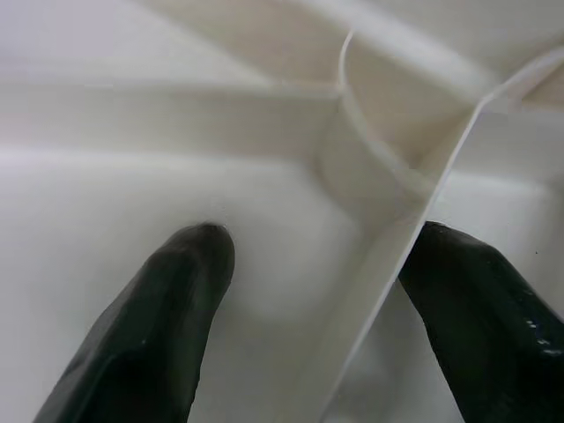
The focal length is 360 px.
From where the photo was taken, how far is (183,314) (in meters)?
0.06

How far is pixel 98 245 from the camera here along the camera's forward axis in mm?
104

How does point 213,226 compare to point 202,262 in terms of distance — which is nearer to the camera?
point 202,262

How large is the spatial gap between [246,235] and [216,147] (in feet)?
0.09

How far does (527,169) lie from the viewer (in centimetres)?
10.5

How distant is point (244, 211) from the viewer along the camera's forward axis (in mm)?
106

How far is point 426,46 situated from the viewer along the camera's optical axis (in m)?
0.10

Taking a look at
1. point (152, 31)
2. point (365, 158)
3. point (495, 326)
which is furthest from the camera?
point (152, 31)

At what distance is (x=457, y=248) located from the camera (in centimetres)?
7.3

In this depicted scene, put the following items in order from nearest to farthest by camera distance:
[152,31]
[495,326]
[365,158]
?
1. [495,326]
2. [365,158]
3. [152,31]

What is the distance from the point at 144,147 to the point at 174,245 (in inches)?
1.82

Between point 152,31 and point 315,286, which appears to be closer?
point 315,286

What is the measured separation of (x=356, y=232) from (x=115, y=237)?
0.07 m

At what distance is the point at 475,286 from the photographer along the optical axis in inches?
2.57

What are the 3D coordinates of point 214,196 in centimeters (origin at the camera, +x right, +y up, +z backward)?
(-2.1, 0.4, -10.8)

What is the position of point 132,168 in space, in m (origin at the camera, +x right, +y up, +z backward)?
(-0.047, 0.013, -0.110)

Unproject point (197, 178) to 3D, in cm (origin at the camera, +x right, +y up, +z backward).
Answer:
(-2.7, 1.0, -10.9)

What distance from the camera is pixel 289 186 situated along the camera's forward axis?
0.11m

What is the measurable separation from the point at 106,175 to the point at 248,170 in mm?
44

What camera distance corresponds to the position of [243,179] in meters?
0.11

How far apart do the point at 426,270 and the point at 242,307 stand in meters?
0.05
